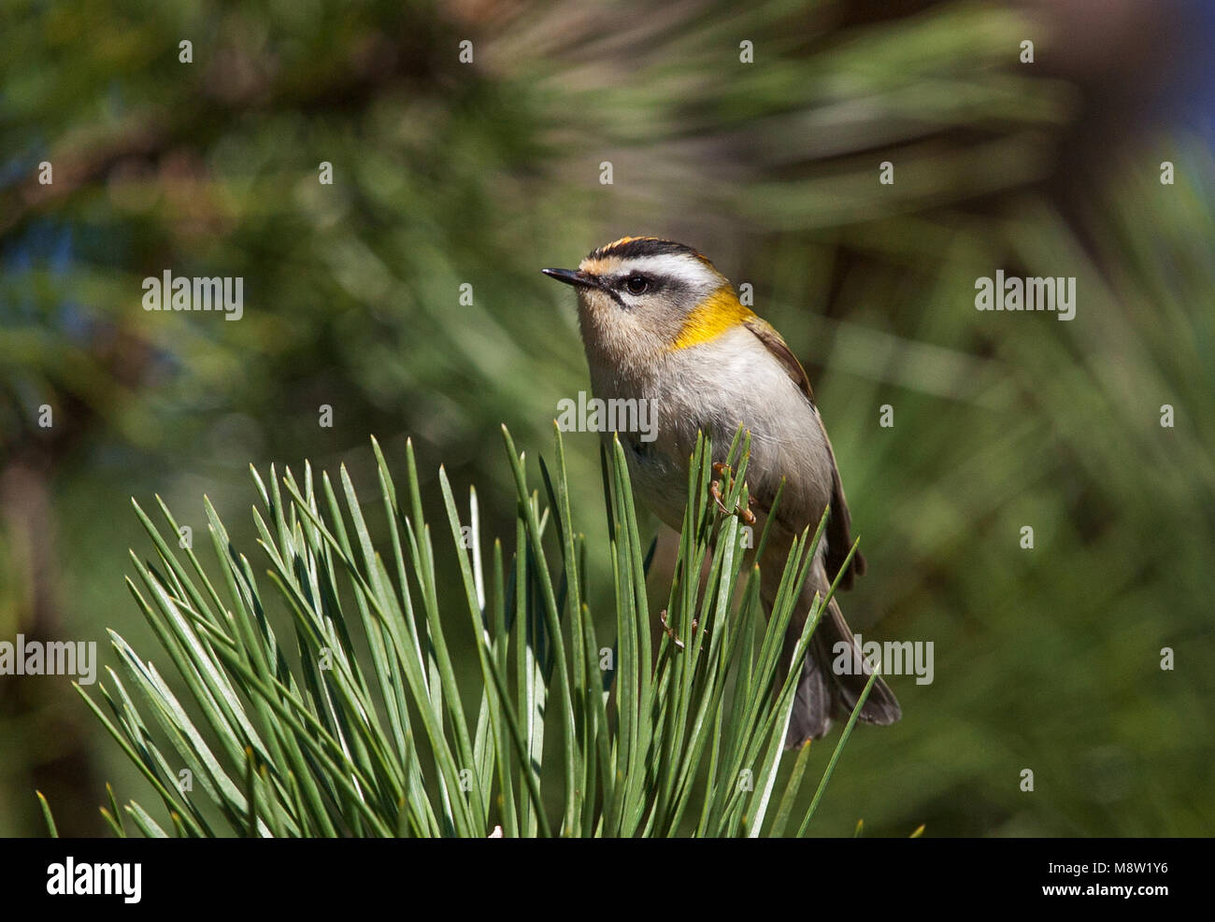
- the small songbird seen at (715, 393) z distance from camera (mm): 237
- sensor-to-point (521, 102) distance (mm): 231
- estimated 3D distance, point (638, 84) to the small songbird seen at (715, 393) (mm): 48
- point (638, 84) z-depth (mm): 238
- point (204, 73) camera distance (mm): 221
